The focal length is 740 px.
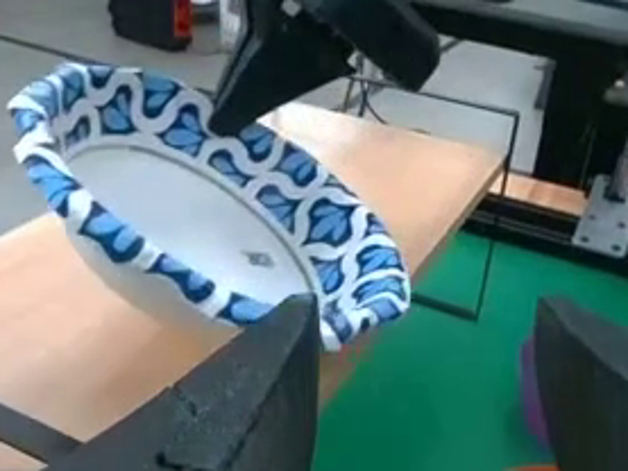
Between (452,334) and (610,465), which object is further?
(452,334)

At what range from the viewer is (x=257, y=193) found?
0.372 metres

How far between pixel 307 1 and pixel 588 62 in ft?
2.836

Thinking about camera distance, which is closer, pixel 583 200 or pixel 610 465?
pixel 610 465

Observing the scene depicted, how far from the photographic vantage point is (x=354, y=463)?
1.547 ft

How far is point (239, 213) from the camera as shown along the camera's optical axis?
367 millimetres

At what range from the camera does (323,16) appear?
28.4 centimetres

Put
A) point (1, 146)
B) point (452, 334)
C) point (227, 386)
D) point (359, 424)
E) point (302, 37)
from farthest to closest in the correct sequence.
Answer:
point (1, 146) → point (452, 334) → point (359, 424) → point (302, 37) → point (227, 386)

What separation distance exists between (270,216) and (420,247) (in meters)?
0.092

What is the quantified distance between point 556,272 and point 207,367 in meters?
0.643

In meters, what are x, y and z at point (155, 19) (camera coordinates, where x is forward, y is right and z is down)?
(4.096, -0.879, -1.208)

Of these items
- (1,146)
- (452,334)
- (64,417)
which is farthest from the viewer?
(1,146)

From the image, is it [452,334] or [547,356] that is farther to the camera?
[452,334]

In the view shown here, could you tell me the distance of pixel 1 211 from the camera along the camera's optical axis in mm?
2515

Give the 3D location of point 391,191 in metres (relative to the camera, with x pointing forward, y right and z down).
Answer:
(0.472, 0.050, -0.029)

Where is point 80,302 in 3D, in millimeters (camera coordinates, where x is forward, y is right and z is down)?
(351, -108, 31)

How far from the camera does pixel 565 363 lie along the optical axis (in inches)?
3.59

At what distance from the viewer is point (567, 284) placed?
2.180ft

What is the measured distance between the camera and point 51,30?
14.213ft

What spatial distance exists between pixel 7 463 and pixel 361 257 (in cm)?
16.3

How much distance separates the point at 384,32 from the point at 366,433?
0.295 meters

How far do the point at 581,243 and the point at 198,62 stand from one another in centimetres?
349.9

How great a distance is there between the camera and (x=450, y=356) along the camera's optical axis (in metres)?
0.566
